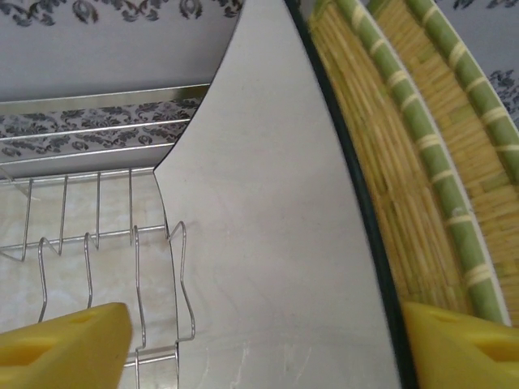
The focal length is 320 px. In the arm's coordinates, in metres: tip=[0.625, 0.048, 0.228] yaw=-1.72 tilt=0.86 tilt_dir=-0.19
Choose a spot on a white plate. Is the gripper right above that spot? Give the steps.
White plate: pixel (276, 226)
Where the gripper would land: (248, 328)
Offset right in the picture: about 0.010 m
Offset up in the picture: about 0.043 m
Picture right, in the arm's axes = (cos(yaw), sin(yaw)) = (cos(-1.72), sin(-1.72)) = (-0.149, -0.989)
Picture up, in the arm's axes = (-sin(yaw), cos(yaw)) = (0.989, -0.149)
Move = offset right * picture right + offset up * picture up = 0.010 * (-0.149, -0.989) + 0.043 * (0.989, -0.149) = (0.041, -0.016) m
New position = tip + move = (0.625, 0.048) + (0.041, -0.016) = (0.666, 0.032) m
Distance to move = sqrt(0.041^2 + (-0.016)^2) = 0.044 m
Lined up (within 0.02 m)? 0.044 >= 0.02, so no
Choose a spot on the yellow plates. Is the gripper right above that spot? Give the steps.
Yellow plates: pixel (422, 161)
Where the gripper would land: (248, 328)
Offset right in the picture: about 0.059 m
Offset up in the picture: about 0.053 m
Picture right, in the arm's axes = (cos(yaw), sin(yaw)) = (cos(-1.72), sin(-1.72)) = (-0.149, -0.989)
Picture up, in the arm's axes = (-sin(yaw), cos(yaw)) = (0.989, -0.149)
Move = offset right * picture right + offset up * picture up = 0.059 * (-0.149, -0.989) + 0.053 * (0.989, -0.149) = (0.044, -0.066) m
New position = tip + move = (0.625, 0.048) + (0.044, -0.066) = (0.669, -0.018) m
Distance to move = sqrt(0.044^2 + (-0.066)^2) = 0.079 m
Lined up (within 0.02 m)? 0.079 >= 0.02, so no
